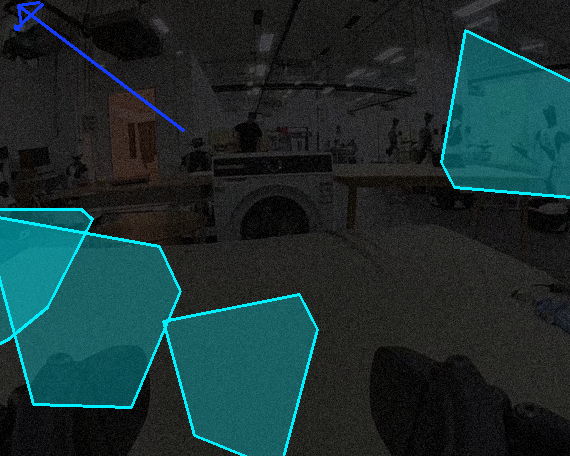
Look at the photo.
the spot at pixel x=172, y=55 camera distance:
5.16 metres
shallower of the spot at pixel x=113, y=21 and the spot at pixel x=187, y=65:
the spot at pixel x=113, y=21
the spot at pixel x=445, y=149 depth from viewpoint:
3.92 metres
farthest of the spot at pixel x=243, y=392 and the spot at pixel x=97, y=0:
the spot at pixel x=97, y=0
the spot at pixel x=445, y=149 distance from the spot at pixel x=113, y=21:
5.92 metres
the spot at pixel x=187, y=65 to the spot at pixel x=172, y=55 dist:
0.42 metres
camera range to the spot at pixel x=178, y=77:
5.33 metres
